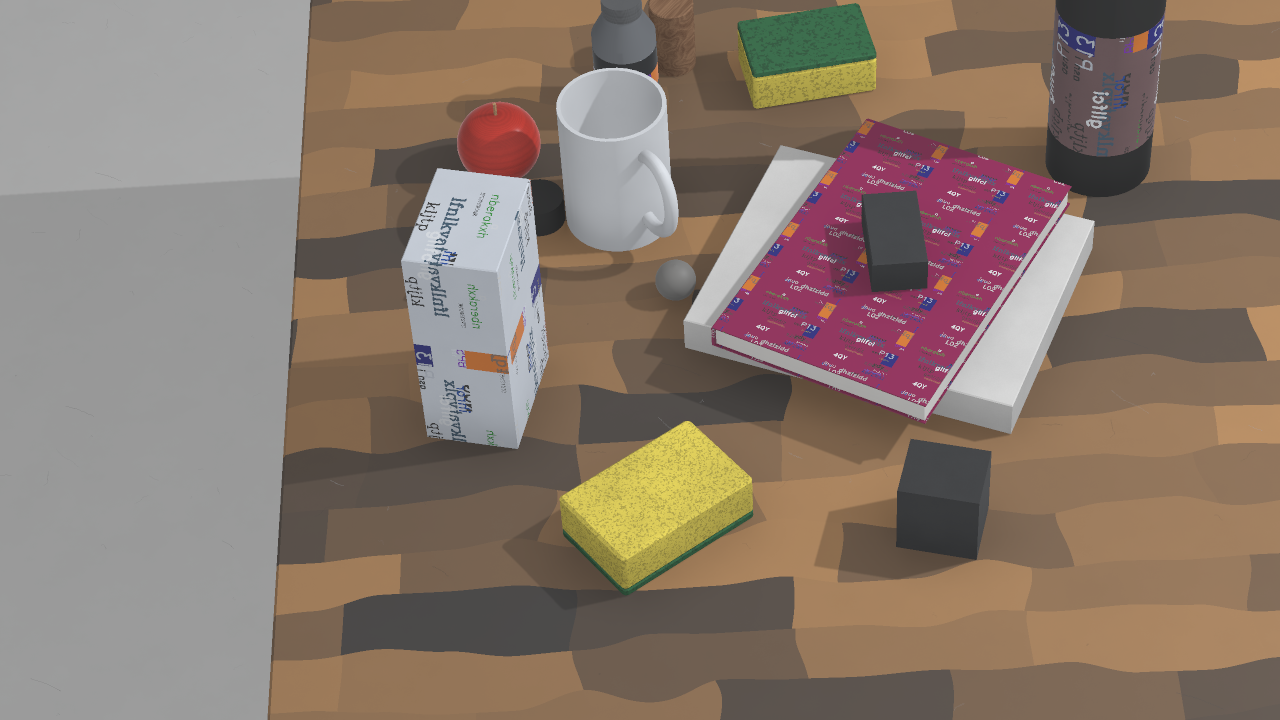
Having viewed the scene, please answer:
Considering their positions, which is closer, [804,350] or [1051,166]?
[804,350]

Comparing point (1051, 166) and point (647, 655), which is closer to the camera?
point (647, 655)

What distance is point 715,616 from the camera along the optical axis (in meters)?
1.94

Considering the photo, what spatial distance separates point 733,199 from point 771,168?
0.04 metres

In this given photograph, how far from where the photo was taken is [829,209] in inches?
83.59

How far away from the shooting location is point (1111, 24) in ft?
6.78

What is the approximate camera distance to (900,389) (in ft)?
6.57

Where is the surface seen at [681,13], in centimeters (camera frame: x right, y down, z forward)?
(3.1, -25.9, 225.7)

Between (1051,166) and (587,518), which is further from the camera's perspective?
(1051,166)

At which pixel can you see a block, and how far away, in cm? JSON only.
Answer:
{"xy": [943, 499], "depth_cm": 192.4}

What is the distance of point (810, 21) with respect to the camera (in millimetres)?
2276

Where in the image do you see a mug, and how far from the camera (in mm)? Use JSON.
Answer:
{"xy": [616, 159], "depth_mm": 2106}

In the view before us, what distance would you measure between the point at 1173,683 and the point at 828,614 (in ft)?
0.73

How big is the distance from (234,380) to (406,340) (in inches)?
41.72

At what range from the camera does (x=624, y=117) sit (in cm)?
217.6

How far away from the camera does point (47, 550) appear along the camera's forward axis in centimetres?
300.0

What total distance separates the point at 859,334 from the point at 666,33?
34.6 cm

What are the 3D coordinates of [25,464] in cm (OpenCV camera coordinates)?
(-62.6, 10.7, 308.1)

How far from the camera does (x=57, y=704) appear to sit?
2.87m
